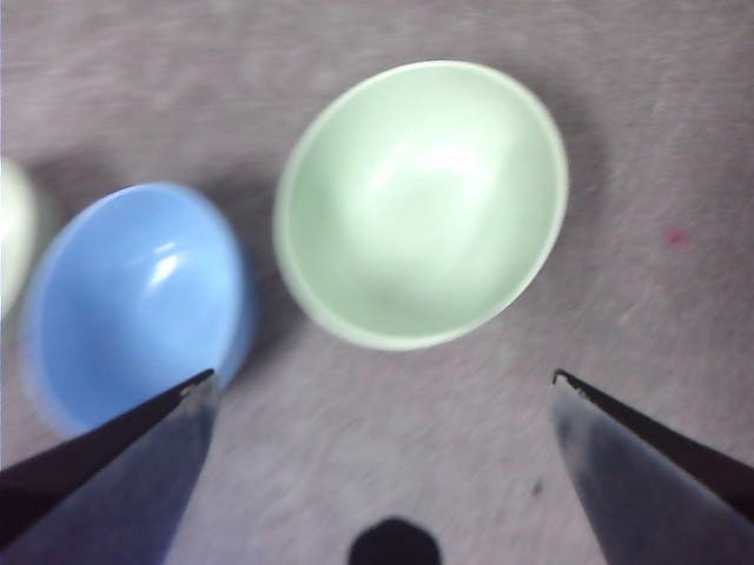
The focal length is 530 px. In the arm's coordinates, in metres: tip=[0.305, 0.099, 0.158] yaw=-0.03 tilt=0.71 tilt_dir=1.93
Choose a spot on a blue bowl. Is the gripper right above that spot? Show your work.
Blue bowl: pixel (133, 300)
Spot straight below the gripper: (474, 409)
Offset right in the picture ≈ -0.211 m
Offset up in the picture ≈ 0.069 m
Picture right, in the arm's axes = (cos(yaw), sin(yaw)) = (cos(-0.03), sin(-0.03)) = (1.000, -0.030)
Picture up, in the arm's axes = (-sin(yaw), cos(yaw)) = (0.030, 1.000)
Move = offset right × picture right + offset up × picture up = -0.211 × (1.000, -0.030) + 0.069 × (0.030, 1.000) = (-0.209, 0.075) m
New position = tip + move = (0.305, 0.099) + (-0.209, 0.075) = (0.096, 0.174) m
Length of the move = √((-0.209)² + 0.075²) = 0.222 m
Lined up (within 0.02 m)? 0.222 ≥ 0.02, so no
